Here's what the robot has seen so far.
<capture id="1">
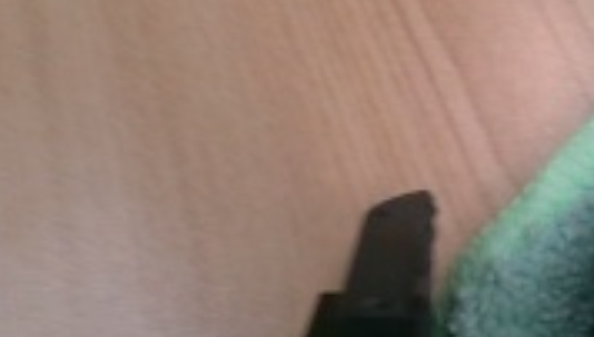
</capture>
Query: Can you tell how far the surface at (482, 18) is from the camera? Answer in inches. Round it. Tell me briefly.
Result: 5 in, roughly.
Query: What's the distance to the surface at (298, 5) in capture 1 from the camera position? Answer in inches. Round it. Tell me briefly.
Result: Roughly 6 in.
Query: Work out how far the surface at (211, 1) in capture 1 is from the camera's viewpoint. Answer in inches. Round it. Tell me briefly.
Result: About 6 in.
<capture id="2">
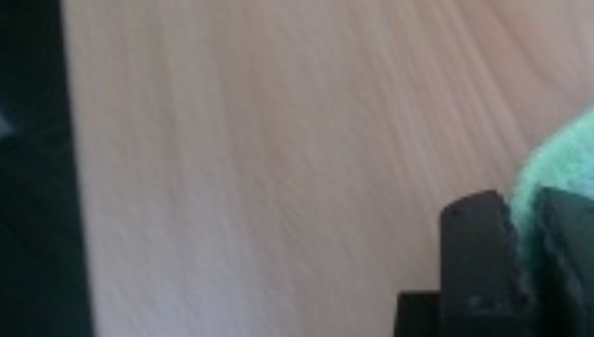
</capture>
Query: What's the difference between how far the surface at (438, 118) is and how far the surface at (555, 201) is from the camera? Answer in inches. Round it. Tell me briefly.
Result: Close to 2 in.
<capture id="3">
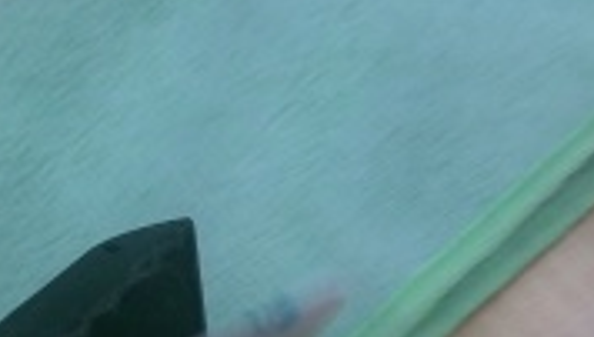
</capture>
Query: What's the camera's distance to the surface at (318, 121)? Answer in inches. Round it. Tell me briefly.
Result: Roughly 6 in from the viewpoint.
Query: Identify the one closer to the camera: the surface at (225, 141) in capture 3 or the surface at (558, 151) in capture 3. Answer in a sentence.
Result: The surface at (558, 151) in capture 3 is nearer the lens.
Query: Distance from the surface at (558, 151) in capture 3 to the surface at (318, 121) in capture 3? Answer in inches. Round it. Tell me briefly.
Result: Roughly 2 in.
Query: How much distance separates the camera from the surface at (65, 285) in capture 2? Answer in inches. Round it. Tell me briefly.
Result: 6 in from the camera.
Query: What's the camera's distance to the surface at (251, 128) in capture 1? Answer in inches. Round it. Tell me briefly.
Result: Estimated at 5 in.
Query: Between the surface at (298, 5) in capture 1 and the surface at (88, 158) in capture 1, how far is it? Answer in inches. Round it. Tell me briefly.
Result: roughly 2 in
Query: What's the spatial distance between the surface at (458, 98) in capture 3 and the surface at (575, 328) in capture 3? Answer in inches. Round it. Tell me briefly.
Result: 2 in or so.
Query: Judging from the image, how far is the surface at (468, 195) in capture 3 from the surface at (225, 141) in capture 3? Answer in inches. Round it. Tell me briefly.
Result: approx 2 in
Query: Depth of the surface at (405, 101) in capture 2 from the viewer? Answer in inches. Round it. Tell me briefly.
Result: Roughly 6 in.
